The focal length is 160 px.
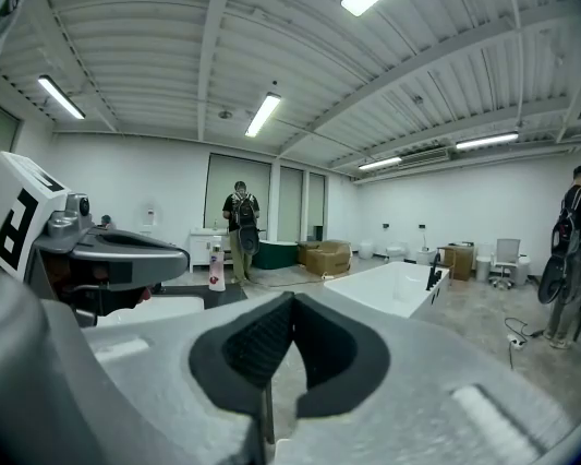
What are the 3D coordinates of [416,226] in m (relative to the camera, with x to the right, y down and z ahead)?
(3.480, -0.084, 3.917)

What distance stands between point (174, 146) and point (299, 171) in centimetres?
330.1

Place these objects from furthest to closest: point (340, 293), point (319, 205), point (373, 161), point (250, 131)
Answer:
point (319, 205) > point (373, 161) > point (250, 131) > point (340, 293)

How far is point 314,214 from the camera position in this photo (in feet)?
16.421

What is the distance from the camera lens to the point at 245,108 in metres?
2.210

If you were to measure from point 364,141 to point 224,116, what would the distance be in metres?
2.937

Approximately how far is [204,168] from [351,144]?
344.9 centimetres

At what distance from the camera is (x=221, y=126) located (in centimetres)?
275.1

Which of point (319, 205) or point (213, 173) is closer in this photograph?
point (213, 173)

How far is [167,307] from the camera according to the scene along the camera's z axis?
1.825 ft

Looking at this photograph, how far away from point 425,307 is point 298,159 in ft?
13.622

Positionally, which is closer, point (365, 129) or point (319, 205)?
point (365, 129)

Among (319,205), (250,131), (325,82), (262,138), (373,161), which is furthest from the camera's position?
(319,205)

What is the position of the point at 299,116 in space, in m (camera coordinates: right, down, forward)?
(0.149, -2.001, 2.446)

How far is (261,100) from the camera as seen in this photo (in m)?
2.051

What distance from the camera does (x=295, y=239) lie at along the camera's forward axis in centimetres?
475.4

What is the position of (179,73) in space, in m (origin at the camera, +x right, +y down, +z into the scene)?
(-1.460, -1.979, 1.311)

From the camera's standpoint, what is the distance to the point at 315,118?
2.479 m

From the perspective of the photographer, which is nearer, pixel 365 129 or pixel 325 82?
pixel 325 82

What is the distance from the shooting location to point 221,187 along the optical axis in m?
3.621

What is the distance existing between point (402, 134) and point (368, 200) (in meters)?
2.825

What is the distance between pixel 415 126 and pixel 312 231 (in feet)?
12.406

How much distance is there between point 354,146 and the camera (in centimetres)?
348.6
